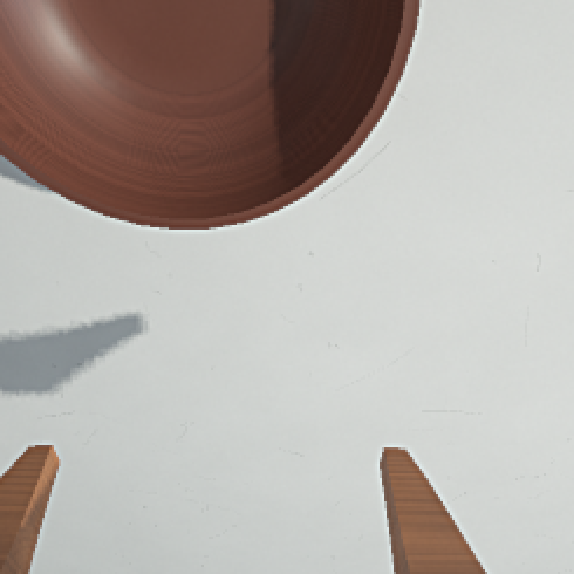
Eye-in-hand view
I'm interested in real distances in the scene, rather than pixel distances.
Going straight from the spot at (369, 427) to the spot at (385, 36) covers 167 mm.
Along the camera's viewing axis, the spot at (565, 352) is 209 mm out.
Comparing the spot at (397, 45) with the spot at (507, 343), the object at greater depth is the spot at (507, 343).
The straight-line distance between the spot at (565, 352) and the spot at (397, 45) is 150 mm.
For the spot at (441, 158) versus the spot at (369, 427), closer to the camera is the spot at (441, 158).
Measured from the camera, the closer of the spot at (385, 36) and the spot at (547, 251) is the spot at (385, 36).
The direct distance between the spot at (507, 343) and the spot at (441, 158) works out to 84 mm.
